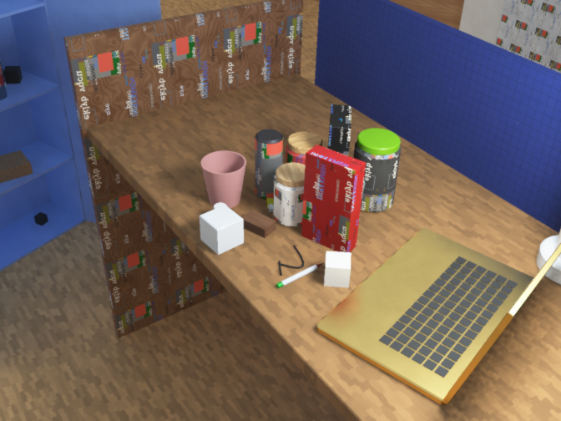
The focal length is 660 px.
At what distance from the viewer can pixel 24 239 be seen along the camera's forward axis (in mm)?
2259

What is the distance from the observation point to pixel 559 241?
111.3 cm

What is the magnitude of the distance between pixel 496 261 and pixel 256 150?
48.4cm

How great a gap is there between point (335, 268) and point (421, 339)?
182 millimetres

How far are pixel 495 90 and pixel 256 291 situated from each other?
0.68m

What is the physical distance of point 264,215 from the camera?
1.26 metres

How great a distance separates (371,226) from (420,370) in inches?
14.21

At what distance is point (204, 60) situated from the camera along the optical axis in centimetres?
161.1

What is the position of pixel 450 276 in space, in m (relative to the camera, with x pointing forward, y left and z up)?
(1.105, -0.289, -0.113)

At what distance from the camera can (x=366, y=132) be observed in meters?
1.24

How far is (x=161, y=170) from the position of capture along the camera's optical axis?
1381mm

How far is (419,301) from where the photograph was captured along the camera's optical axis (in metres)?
1.05

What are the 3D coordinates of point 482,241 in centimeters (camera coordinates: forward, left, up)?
(120.7, -37.7, -5.8)

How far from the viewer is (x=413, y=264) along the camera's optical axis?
3.713 feet

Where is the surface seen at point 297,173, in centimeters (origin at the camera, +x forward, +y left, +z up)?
(119.1, -3.1, 6.7)

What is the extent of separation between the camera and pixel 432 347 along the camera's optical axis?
97.3 centimetres

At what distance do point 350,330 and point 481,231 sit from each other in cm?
38.6
